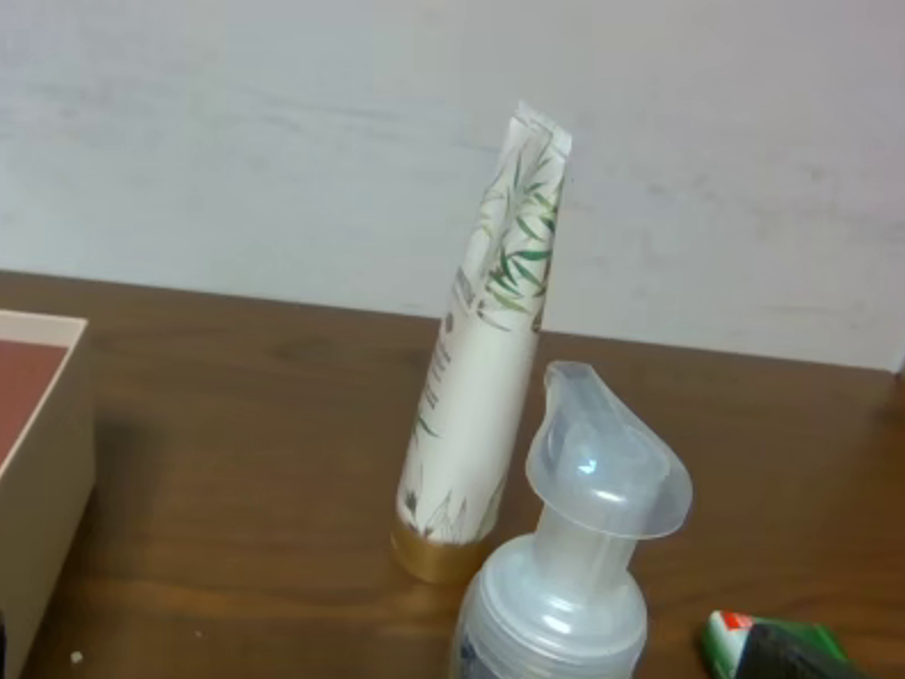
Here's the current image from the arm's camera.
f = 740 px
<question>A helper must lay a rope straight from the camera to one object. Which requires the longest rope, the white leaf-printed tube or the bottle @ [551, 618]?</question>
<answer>The white leaf-printed tube.</answer>
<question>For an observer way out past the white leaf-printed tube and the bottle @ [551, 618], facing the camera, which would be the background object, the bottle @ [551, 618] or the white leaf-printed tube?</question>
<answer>The bottle.</answer>
